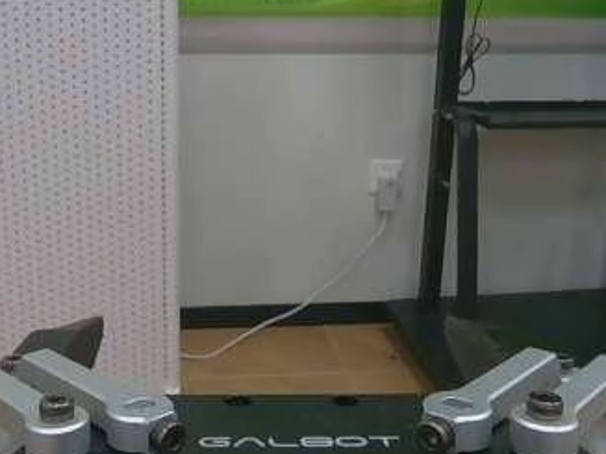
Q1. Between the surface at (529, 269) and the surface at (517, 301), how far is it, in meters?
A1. roughly 0.126m

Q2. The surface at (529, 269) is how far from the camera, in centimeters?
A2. roughly 195.3cm

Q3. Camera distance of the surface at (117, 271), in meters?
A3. roughly 1.201m

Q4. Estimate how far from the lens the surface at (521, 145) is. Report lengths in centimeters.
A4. roughly 183.1cm

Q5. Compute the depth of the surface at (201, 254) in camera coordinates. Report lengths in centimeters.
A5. roughly 177.9cm

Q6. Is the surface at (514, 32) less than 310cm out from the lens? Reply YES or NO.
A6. YES

